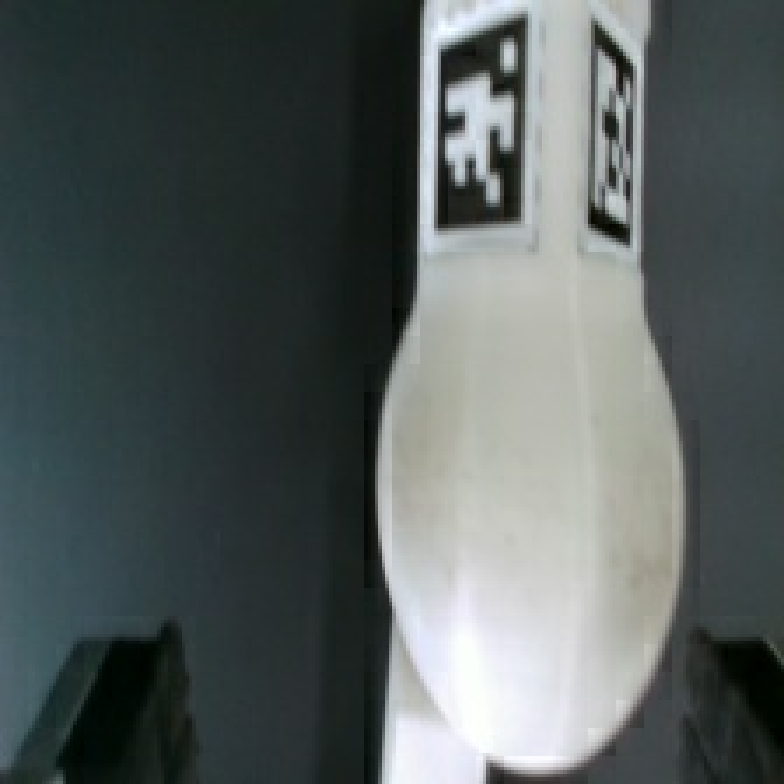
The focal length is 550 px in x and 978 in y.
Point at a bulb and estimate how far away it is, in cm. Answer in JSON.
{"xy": [530, 481], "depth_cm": 8.7}
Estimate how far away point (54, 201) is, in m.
0.135
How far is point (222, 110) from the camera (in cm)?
13.4
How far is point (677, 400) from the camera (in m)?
0.147
